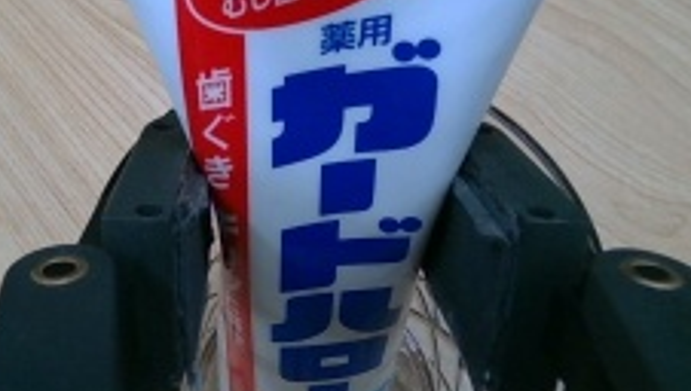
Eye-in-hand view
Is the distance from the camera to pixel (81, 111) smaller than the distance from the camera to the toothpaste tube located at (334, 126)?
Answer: no
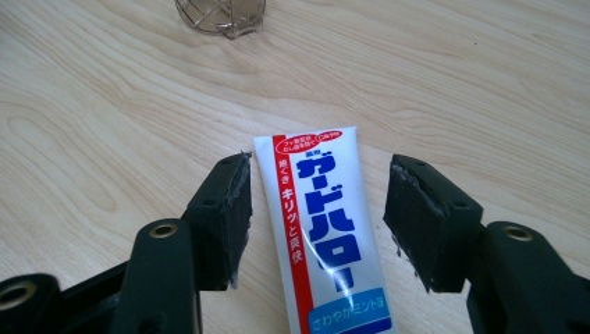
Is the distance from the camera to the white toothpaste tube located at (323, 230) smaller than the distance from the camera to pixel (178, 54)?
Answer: yes
